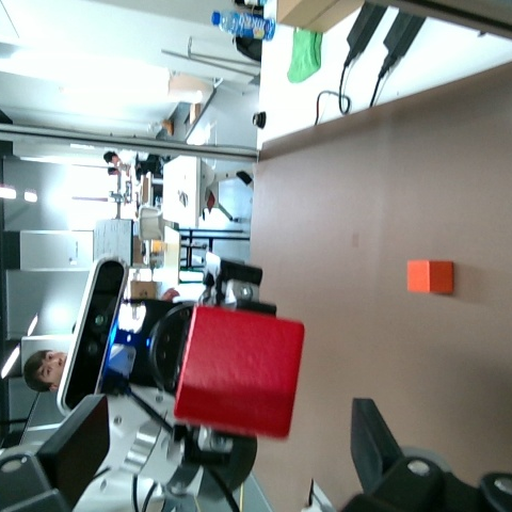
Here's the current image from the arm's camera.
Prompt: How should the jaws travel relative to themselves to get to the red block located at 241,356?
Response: 0.2 cm to the right, 1.5 cm up and 1.7 cm forward

